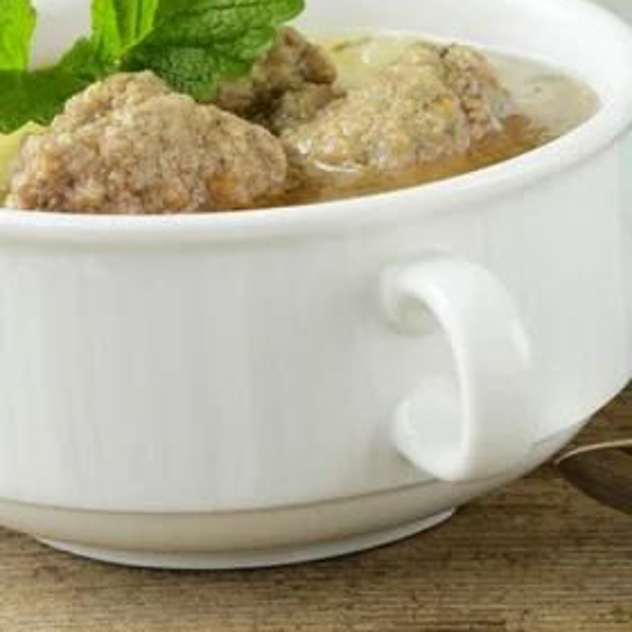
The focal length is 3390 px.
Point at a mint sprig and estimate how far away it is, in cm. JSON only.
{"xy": [138, 14], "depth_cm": 47.4}
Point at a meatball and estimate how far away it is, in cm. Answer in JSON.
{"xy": [145, 154], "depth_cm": 43.4}
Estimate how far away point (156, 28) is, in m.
0.47
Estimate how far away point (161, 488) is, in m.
0.43
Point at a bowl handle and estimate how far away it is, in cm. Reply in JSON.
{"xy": [479, 364], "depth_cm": 41.2}
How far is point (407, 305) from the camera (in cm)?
42.3
